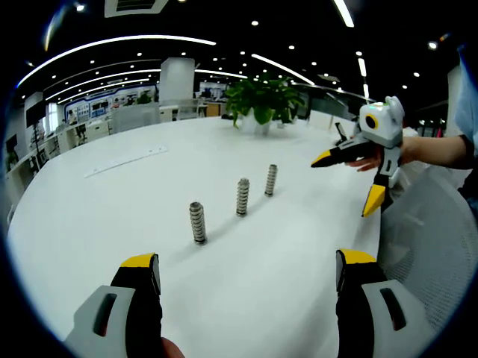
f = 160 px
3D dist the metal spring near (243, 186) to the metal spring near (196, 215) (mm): 77
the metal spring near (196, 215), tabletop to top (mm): 59
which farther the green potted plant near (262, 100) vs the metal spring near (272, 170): green potted plant
